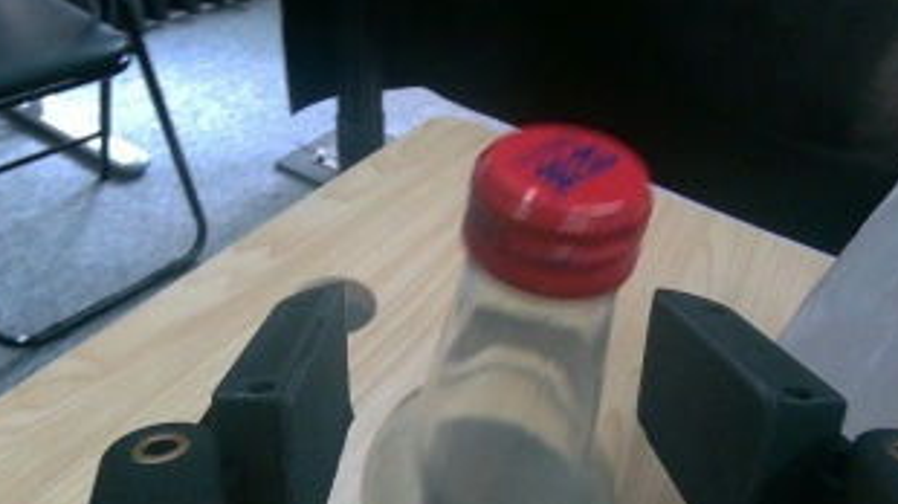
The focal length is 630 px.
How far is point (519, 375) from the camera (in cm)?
10.9
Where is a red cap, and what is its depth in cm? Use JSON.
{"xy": [560, 201], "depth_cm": 8.7}
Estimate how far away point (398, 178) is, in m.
0.468
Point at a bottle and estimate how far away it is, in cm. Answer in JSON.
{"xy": [488, 488], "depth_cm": 12.4}
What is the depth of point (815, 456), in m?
0.074
